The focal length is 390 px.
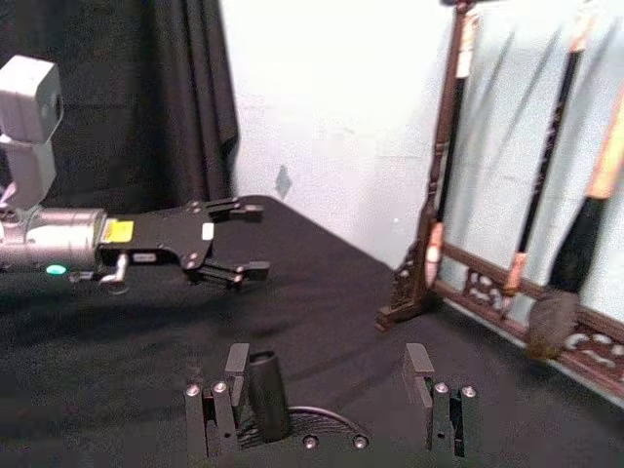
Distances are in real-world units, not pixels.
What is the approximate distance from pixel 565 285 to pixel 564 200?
4.09 inches

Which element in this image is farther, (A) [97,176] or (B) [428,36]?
(A) [97,176]

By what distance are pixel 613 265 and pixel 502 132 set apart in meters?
0.16

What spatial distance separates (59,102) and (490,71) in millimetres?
381

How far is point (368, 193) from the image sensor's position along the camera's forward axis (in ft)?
1.92

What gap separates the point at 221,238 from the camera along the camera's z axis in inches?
26.26

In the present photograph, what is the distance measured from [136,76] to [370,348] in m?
0.78

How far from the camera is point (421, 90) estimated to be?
460 millimetres

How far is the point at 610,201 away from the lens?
312 millimetres

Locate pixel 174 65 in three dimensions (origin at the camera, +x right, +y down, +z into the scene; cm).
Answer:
(-30.6, -38.0, 86.1)

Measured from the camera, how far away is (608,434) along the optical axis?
312 mm

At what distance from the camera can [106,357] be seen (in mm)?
387

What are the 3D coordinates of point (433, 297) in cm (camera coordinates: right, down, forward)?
(14.7, 7.6, 45.6)

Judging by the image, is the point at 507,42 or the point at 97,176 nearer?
the point at 507,42

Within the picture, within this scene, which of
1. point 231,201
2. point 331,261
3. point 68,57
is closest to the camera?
point 231,201

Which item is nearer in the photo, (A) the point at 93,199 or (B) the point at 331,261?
(B) the point at 331,261

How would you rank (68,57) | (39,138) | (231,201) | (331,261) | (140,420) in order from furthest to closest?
(68,57) > (331,261) > (231,201) > (140,420) > (39,138)

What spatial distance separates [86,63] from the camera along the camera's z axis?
77.3 cm

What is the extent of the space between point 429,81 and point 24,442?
52.1cm

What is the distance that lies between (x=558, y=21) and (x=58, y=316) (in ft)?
1.94

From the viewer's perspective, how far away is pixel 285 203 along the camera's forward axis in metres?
0.82

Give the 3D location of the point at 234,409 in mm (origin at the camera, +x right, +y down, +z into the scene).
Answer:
(-26, 60, 130)

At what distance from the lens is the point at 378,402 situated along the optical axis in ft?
1.12
